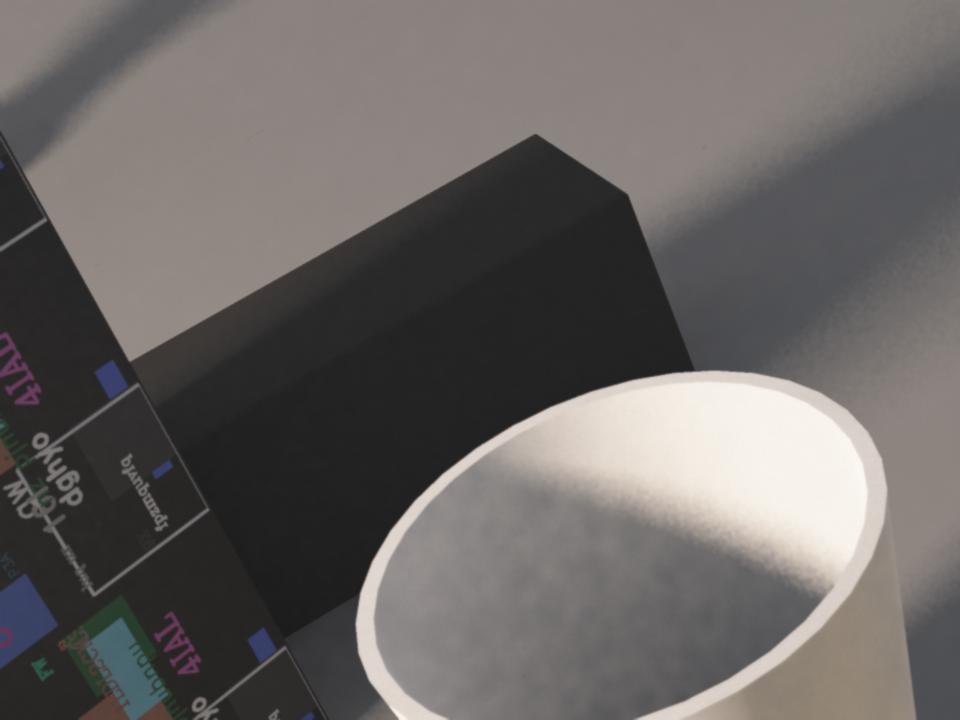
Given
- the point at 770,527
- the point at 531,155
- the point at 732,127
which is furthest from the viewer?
the point at 732,127

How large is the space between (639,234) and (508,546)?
0.135 m

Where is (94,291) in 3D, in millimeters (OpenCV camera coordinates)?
(-126, -22, 663)

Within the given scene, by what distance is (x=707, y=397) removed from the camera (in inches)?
13.50

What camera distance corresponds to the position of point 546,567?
1.172 feet

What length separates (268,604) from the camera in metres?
0.466

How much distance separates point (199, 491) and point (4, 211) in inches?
2.81

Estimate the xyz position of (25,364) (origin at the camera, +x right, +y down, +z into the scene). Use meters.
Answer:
(-0.083, 0.001, 0.372)

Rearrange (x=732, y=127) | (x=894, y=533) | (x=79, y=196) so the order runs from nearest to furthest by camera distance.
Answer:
(x=894, y=533) < (x=732, y=127) < (x=79, y=196)

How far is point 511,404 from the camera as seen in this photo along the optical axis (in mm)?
472

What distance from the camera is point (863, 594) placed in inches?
11.44

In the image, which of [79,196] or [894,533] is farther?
[79,196]

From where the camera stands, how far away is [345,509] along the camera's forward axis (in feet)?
1.524

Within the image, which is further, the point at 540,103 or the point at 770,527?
the point at 540,103

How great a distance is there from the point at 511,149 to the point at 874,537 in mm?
227

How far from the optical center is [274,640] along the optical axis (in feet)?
1.379

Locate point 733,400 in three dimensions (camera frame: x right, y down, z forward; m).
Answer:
(0.042, 0.007, 0.340)

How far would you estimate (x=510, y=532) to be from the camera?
1.156 feet

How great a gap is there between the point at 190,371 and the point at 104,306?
7.53 inches

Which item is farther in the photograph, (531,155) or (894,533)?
(531,155)

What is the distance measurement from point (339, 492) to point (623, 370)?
0.074m

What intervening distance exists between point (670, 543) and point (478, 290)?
0.373 feet

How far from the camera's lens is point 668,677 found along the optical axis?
37.0 centimetres
